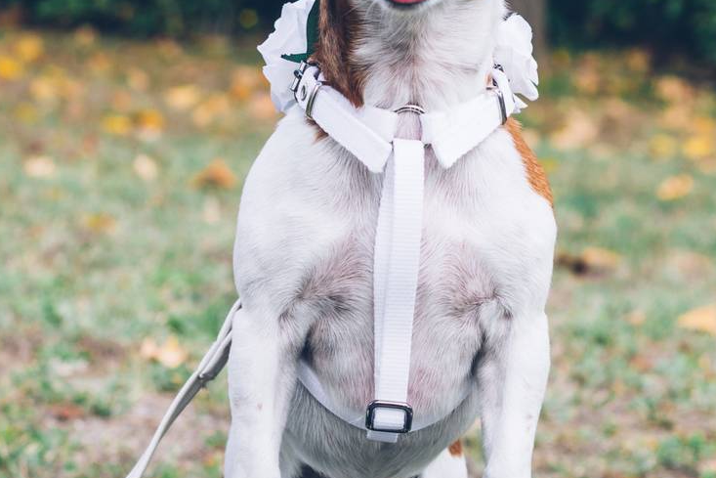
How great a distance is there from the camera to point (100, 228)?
5.39m

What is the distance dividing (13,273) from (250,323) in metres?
2.91

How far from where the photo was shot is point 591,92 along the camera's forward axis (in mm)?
9540

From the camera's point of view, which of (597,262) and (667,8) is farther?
(667,8)

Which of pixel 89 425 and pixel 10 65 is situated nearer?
pixel 89 425

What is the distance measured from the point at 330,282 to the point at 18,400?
2000 mm

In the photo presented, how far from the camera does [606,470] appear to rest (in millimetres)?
3550

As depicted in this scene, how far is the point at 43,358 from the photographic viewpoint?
4.02 m

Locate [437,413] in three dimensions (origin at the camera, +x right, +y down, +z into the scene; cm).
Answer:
(16, 36, 224)

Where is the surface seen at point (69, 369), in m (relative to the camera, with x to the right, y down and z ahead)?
(-1.03, 0.47, 3.96)

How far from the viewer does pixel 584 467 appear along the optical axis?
357 cm

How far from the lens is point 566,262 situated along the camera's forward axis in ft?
17.9

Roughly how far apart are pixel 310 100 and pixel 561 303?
301 cm

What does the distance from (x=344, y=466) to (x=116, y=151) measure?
4820 mm

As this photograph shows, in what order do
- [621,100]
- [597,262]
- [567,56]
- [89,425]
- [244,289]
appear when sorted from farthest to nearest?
[567,56]
[621,100]
[597,262]
[89,425]
[244,289]

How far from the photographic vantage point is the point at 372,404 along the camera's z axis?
6.84ft

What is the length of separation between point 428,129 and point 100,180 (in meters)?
4.33

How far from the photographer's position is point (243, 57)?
1046cm

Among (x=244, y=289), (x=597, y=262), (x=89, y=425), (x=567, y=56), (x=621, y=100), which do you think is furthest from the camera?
(x=567, y=56)

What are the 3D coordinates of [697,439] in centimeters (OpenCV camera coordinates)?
(117, 69, 372)

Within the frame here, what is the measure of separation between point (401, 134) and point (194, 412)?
196 centimetres

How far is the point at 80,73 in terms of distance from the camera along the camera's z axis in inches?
358

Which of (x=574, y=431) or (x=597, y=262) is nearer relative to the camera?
(x=574, y=431)
